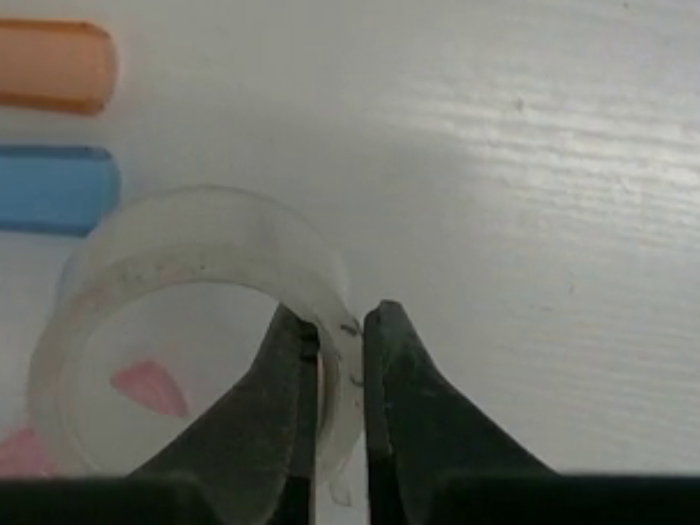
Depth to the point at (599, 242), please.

around 26 cm

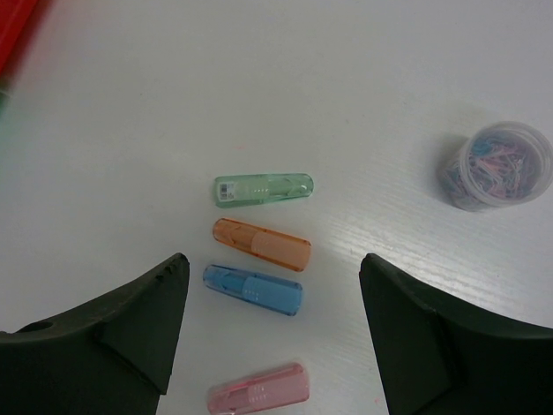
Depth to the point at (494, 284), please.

around 27 cm

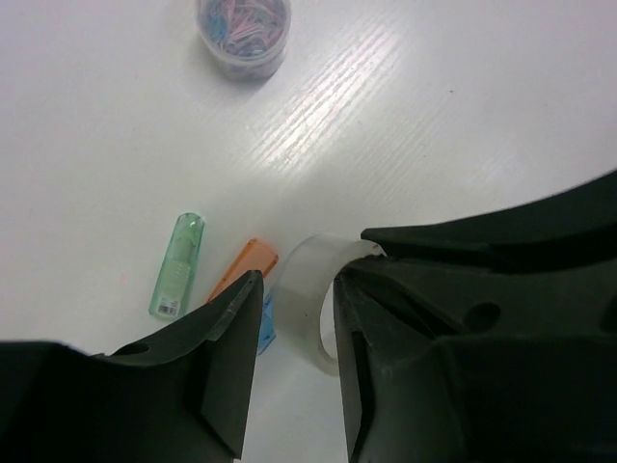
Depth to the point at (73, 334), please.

around 29 cm

